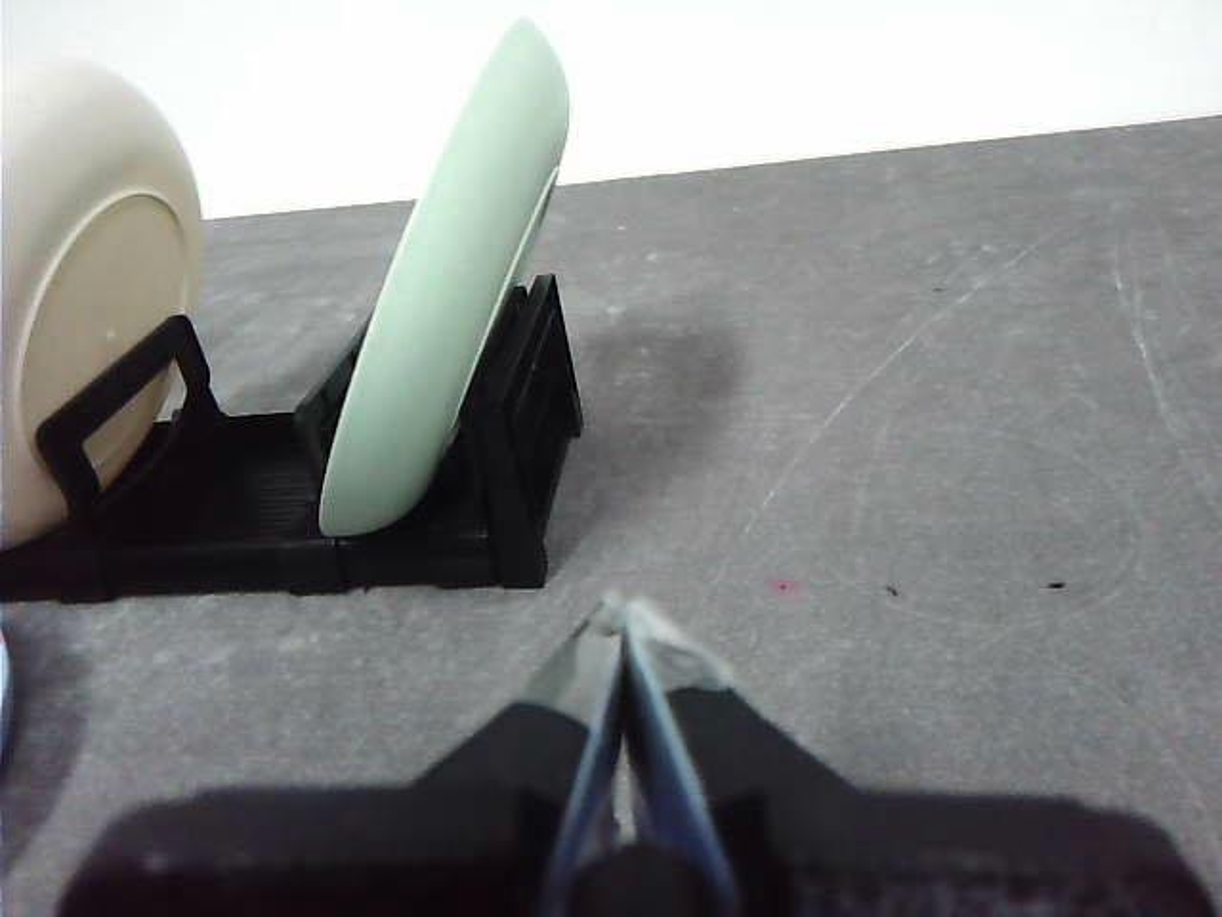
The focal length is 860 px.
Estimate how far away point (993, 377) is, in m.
0.400
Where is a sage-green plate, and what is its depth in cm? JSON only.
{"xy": [468, 234], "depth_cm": 24.0}
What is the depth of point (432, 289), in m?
0.237
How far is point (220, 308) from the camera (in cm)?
61.2
